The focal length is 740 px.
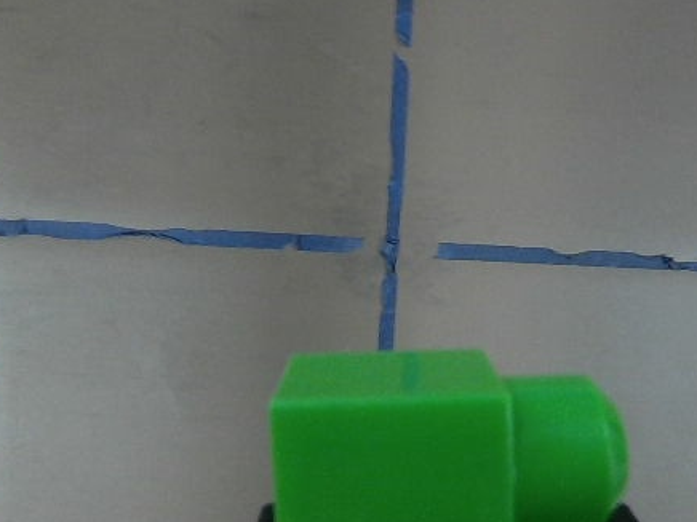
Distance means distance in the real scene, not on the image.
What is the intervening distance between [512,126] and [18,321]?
312mm

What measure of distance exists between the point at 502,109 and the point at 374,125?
78 mm

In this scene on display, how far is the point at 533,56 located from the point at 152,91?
0.728 ft

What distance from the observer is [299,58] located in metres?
0.429

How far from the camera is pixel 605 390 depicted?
47.2cm

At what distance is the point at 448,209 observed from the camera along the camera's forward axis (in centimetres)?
44.8

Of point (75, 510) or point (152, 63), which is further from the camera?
point (75, 510)

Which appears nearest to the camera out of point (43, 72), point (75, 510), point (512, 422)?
point (512, 422)

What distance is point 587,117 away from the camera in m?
0.446

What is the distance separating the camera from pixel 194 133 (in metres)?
0.431

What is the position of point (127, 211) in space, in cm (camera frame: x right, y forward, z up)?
(-12.7, 43.5, 2.8)

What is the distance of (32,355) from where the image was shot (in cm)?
44.3

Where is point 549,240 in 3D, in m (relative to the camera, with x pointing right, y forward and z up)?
(0.124, 0.455, 0.013)

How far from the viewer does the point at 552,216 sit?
0.453 metres

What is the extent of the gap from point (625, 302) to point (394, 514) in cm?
38.3

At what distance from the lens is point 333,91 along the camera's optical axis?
17.06 inches

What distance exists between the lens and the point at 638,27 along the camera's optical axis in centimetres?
44.0

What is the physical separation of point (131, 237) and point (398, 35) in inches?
7.63

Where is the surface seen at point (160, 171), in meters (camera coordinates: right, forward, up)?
(-0.107, 0.433, 0.051)

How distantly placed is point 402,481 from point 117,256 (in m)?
0.350

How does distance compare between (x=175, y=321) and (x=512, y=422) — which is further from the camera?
(x=175, y=321)

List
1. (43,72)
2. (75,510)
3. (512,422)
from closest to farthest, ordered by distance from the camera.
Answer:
(512,422), (43,72), (75,510)
